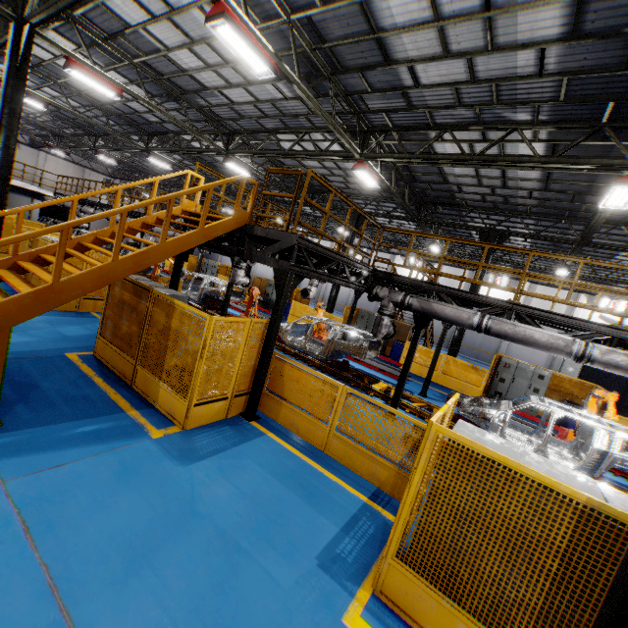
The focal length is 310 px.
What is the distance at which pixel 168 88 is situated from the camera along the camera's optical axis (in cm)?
1258

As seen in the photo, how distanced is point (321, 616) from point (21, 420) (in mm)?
5234

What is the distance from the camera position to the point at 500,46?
6.66 metres

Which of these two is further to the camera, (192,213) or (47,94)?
(47,94)

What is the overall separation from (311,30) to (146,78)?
8.60 m

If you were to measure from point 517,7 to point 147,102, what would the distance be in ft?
40.4

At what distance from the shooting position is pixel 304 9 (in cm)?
714

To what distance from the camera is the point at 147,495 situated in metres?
4.27

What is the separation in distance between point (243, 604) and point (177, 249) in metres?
5.60

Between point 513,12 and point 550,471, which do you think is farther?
point 513,12

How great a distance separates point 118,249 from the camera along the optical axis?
5.38 metres

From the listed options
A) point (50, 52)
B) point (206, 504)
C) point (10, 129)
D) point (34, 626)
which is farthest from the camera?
point (50, 52)

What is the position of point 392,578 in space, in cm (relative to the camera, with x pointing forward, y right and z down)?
(372, 92, 313)

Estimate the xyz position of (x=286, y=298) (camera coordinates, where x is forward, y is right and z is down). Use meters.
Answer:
(6.79, -0.60, -0.33)

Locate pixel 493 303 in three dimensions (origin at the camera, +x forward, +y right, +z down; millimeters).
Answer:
(8070, 4603, -265)

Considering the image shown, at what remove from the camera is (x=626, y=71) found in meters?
6.32

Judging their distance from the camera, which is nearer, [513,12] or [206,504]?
[206,504]

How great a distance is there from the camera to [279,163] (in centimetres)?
1839

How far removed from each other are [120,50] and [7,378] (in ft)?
38.3

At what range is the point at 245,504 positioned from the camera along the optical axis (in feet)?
15.0

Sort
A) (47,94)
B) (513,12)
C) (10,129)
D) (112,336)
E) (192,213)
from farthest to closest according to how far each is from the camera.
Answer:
(47,94), (10,129), (192,213), (112,336), (513,12)

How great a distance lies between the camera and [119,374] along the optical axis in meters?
7.31

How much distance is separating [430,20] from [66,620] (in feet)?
34.8
